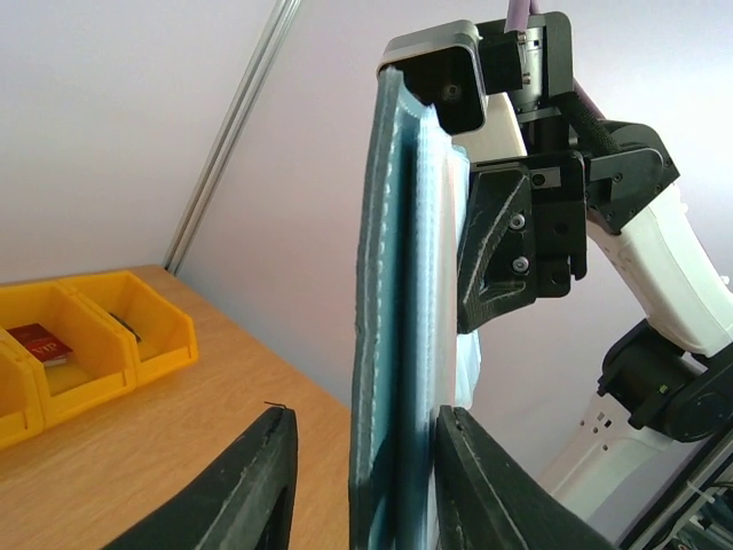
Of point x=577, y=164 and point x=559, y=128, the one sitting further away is point x=559, y=128.
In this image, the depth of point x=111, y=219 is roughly 30.4 inches.
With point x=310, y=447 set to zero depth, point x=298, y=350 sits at 8.5 inches.
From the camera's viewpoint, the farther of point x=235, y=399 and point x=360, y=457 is point x=235, y=399.
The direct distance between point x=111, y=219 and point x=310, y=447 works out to 20.2 inches.
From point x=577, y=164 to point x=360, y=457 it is 7.2 inches.
